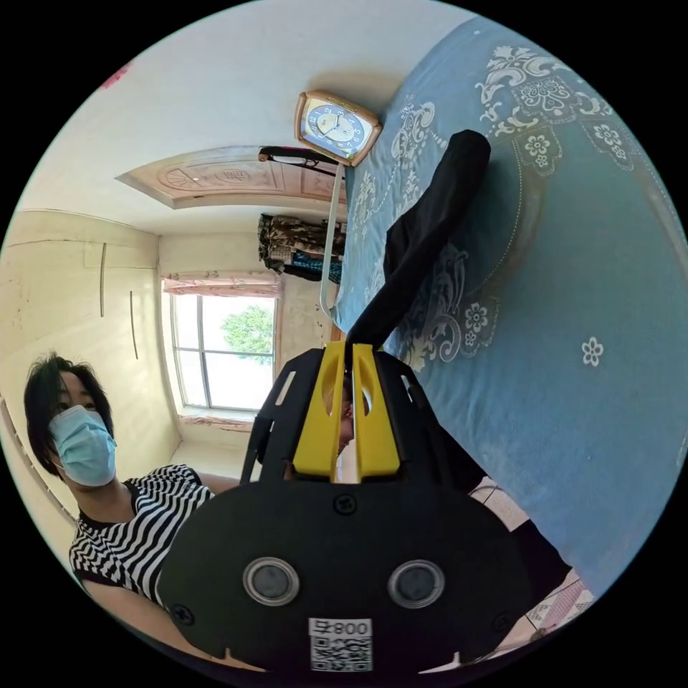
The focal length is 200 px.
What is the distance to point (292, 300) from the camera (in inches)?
145.27

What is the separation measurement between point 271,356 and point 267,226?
2719mm

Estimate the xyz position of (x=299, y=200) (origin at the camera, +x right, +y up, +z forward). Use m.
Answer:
(-0.603, 1.874, 2.084)

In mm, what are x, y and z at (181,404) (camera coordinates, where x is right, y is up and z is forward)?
(-4407, -1458, 4165)

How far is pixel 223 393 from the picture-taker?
4456mm

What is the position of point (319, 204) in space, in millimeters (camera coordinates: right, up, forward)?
(-354, 1837, 2157)

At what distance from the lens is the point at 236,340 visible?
403.1 cm

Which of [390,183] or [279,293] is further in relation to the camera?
[279,293]

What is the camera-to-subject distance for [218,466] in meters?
3.596

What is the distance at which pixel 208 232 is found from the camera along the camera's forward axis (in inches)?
115.15

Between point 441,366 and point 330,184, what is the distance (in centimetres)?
221.1

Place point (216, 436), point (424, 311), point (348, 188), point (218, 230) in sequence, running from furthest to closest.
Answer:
1. point (216, 436)
2. point (218, 230)
3. point (348, 188)
4. point (424, 311)

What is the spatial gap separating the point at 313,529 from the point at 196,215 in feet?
12.184

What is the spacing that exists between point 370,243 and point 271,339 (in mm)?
3769

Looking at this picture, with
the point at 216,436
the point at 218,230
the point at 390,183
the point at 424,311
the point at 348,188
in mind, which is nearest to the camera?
the point at 424,311

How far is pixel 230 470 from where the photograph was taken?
11.790 ft

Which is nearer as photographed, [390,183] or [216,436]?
[390,183]

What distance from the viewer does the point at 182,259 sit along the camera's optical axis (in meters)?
2.970

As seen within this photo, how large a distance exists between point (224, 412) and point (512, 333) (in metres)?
5.688

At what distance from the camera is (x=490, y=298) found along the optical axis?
0.851 feet

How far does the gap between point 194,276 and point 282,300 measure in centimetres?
187.4

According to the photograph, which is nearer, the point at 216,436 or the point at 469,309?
the point at 469,309

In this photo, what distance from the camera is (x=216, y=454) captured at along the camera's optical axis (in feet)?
12.773
